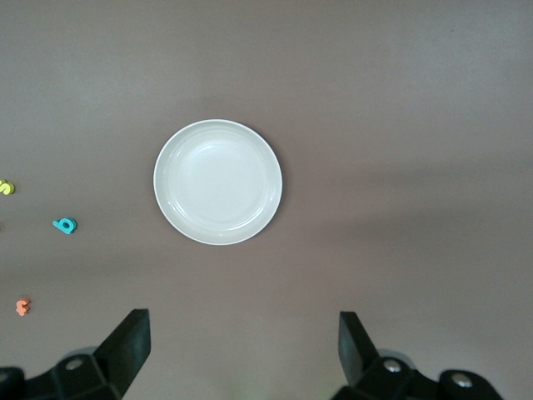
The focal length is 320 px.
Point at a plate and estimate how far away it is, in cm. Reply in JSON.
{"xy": [217, 174], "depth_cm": 51.7}
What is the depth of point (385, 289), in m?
0.573
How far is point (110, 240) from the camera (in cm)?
55.0
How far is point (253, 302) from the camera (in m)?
0.580
